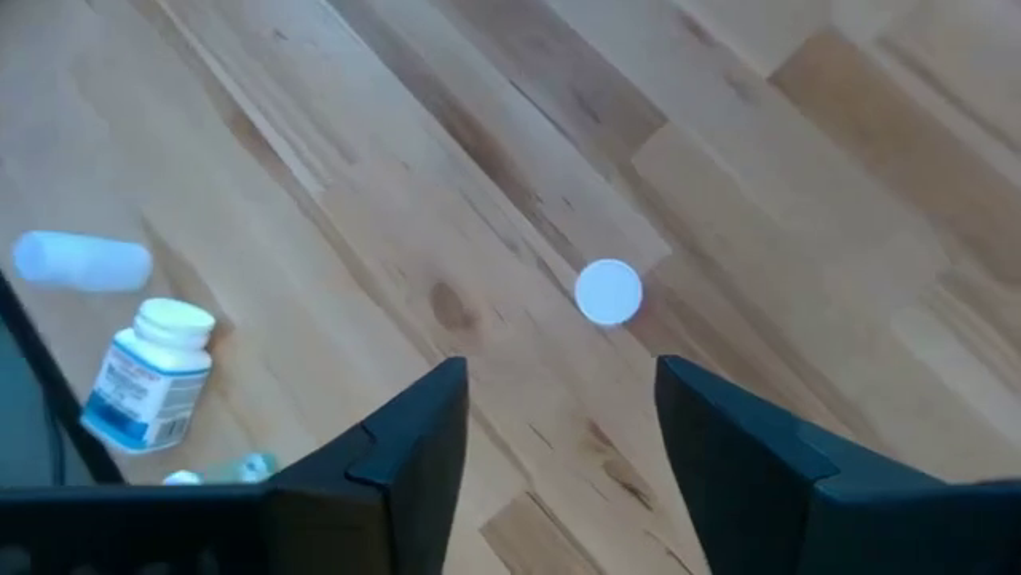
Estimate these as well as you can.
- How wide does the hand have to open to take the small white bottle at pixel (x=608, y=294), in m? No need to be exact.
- Looks like 0.03 m.
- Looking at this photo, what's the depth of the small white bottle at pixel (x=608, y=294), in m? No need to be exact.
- About 0.21 m.
